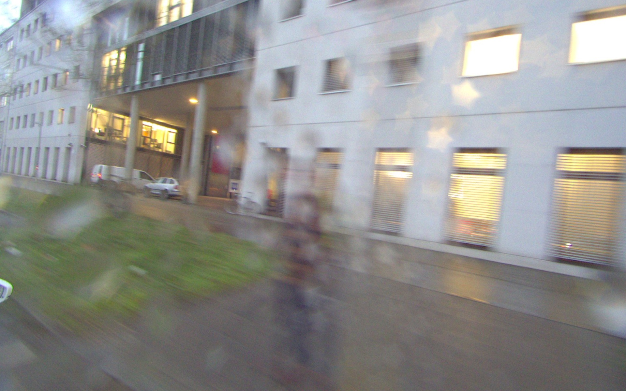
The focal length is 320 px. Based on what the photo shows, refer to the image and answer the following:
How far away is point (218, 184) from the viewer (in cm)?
4017

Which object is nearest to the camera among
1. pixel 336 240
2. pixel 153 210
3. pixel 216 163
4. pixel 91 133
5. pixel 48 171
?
pixel 336 240

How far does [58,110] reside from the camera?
1181 inches

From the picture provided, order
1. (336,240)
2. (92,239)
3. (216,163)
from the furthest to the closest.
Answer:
(216,163)
(92,239)
(336,240)

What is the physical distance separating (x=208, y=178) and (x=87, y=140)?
42.2ft

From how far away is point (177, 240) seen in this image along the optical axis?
690cm

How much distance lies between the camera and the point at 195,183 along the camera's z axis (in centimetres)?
1921

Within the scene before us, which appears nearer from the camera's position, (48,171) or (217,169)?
(48,171)

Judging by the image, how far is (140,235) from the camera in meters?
7.19

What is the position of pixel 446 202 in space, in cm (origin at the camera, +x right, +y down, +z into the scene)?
(414, -5, 1009)

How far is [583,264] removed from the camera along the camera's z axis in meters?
8.14

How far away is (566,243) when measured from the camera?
8539mm

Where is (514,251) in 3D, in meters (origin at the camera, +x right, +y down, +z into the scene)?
(5.58, 1.28, 8.99)

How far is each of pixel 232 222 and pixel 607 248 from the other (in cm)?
1121

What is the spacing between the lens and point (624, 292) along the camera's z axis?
7073 millimetres

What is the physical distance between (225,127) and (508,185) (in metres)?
28.1

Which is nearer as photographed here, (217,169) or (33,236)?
(33,236)

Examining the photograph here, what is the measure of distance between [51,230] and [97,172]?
2131cm

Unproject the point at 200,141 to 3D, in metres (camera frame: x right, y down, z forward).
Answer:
(-6.80, -3.62, 19.19)

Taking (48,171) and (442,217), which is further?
(48,171)

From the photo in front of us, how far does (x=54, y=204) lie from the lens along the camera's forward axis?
11776 millimetres

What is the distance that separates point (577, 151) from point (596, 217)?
175 cm

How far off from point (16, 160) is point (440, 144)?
4630 centimetres
